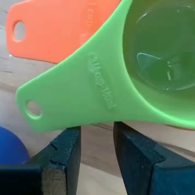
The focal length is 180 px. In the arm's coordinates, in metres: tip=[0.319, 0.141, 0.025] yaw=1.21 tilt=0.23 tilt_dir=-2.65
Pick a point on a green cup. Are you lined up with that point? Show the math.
Green cup: pixel (165, 71)
Going straight down, the gripper lands at: (102, 111)
Gap right in the image ≈ 0.044 m
Gap up in the image ≈ 0.033 m
Image right, in the arm's axes = (cos(yaw), sin(yaw)) = (cos(1.21), sin(1.21)) = (0.353, 0.936)
Image up, in the arm's axes = (-sin(yaw), cos(yaw)) = (-0.936, 0.353)
Move = gap right * image right + gap up * image up = 0.044 * (0.353, 0.936) + 0.033 * (-0.936, 0.353) = (-0.015, 0.053) m
Target = tip + move = (0.319, 0.141) + (-0.015, 0.053) = (0.304, 0.194) m
Length of the move = sqrt((-0.015)^2 + 0.053^2) = 0.055 m
Lined up (within 0.02 m)? 0.055 >= 0.02, so no
